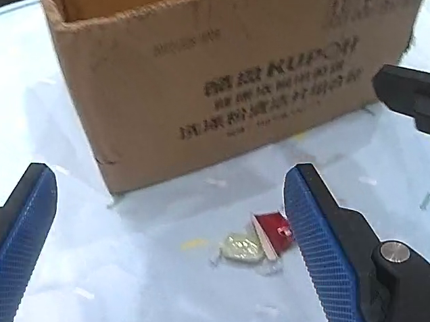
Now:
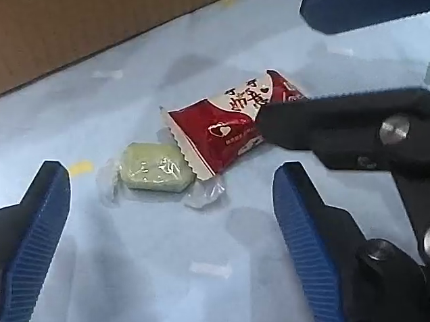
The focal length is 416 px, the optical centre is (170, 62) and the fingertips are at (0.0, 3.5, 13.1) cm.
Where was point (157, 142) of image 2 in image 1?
[245, 232]
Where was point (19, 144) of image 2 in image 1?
[155, 223]
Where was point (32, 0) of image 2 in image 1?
[181, 141]
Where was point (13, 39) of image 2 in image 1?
[161, 159]
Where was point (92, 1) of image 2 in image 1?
[216, 141]
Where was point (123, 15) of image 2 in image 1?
[232, 146]
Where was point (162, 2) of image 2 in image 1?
[258, 138]
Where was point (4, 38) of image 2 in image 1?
[157, 159]
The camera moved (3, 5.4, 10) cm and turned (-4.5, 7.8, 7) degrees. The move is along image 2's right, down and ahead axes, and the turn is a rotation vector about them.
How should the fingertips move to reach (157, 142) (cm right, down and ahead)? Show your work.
Same point in image 1: (245, 232)
Lens distortion: too large to triangulate
Estimated depth ≈ 16.5 cm
Right of the camera = (x - centre x) · depth / focal length = (157 - 170) · 16.5 / 416 = -0.5 cm
Down from the camera = (y - centre y) · depth / focal length = (142 - 62) · 16.5 / 416 = 3.2 cm
Offset = (right, down, depth) - fingertips = (-0.5, 3.2, 16.5) - (0.0, 3.5, 13.1) = (-0.5, -0.3, 3.4) cm
Would the fingertips close on that exact spot? no
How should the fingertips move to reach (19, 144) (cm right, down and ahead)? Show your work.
Same point in image 1: (155, 223)
Lens distortion: too large to triangulate
Estimated depth ≈ 16.6 cm
Right of the camera ≈ -6.4 cm
Down from the camera ≈ 3.5 cm
Offset = (right, down, depth) - fingertips = (-6.4, 3.5, 16.6) - (0.0, 3.5, 13.1) = (-6.4, 0.0, 3.5) cm
Would the fingertips close on that exact spot? no
